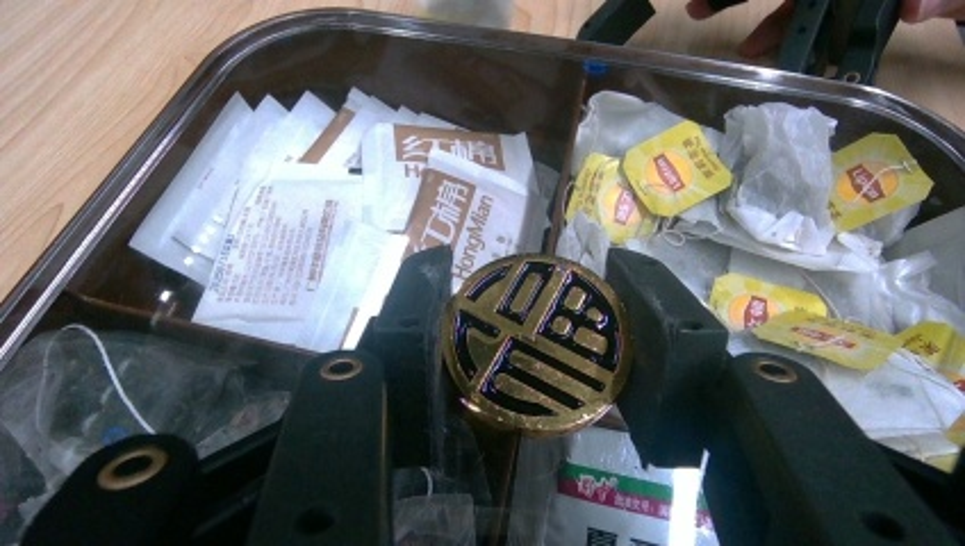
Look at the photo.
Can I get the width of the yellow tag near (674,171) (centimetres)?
Approximately 3.0 cm.
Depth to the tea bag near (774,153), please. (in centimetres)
I'd estimate 15.5 cm.
